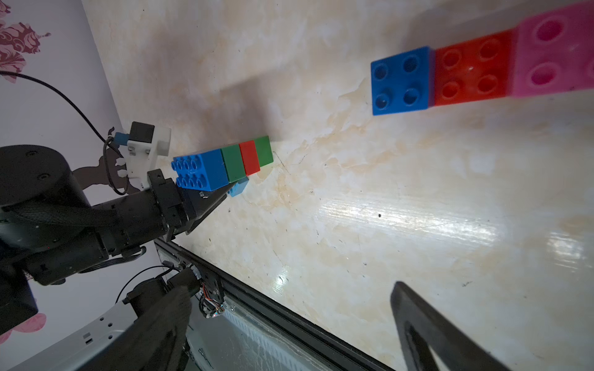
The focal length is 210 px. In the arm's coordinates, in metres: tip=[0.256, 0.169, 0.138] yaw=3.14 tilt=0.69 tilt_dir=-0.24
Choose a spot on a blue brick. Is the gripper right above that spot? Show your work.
Blue brick: at (403, 74)
Spot straight below the gripper: (380, 200)
Offset right in the image: about 0.014 m
Offset up in the image: about 0.094 m
Image right, in the arm's axes = (cos(yaw), sin(yaw)) = (cos(3.14), sin(3.14)) = (-1.000, 0.002)
Image up, in the arm's axes = (-sin(yaw), cos(yaw)) = (-0.002, -1.000)
Move = offset right * image right + offset up * image up = 0.014 * (-1.000, 0.002) + 0.094 * (-0.002, -1.000) = (-0.014, -0.094) m
Goal = tip + move = (0.256, 0.169) + (-0.014, -0.094) = (0.242, 0.075) m
Length of the move = sqrt((-0.014)^2 + (-0.094)^2) = 0.095 m
Lined up (within 0.02 m)? 0.095 >= 0.02, so no
